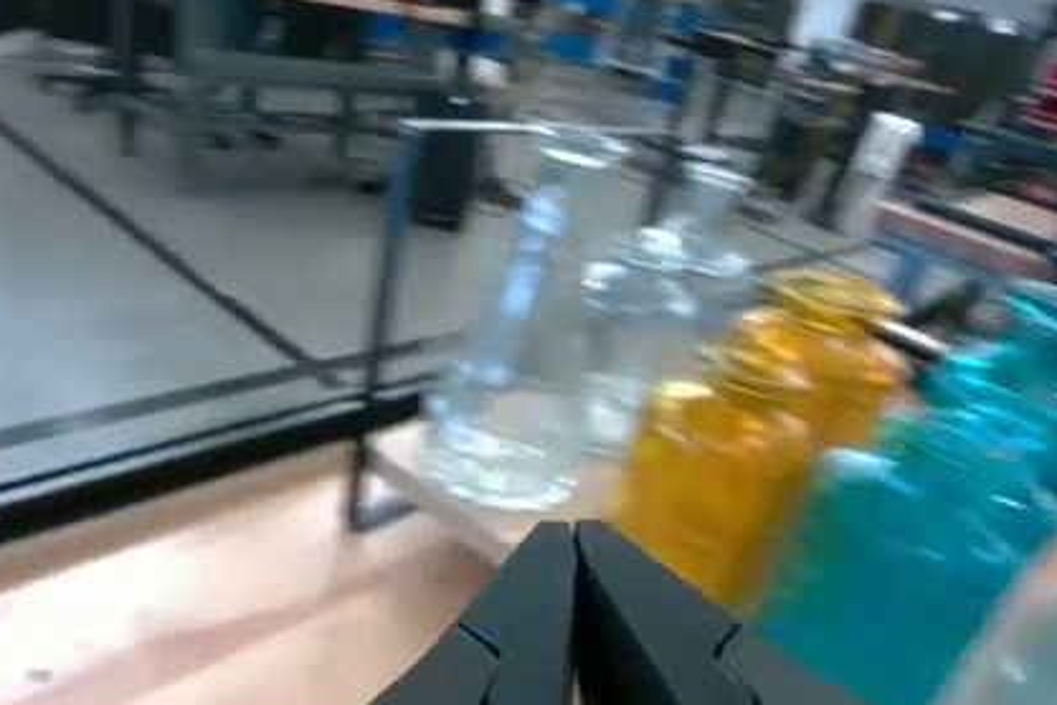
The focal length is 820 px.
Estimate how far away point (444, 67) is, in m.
3.554
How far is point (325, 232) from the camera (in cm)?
326.8
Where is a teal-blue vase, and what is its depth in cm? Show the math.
Location: (931, 510)
Opposite edges: (822, 484), (993, 607)
Span in the image = √((993 − 822)² + (607 − 484)²) = 211 px
Physical span ≈ 5.7 cm
Depth = focal length × physical span ÷ span in the image = 820 × 5.7 ÷ 211 = 22.2 cm
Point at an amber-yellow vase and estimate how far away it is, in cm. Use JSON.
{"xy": [721, 457], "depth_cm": 26.7}
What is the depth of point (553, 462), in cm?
34.3
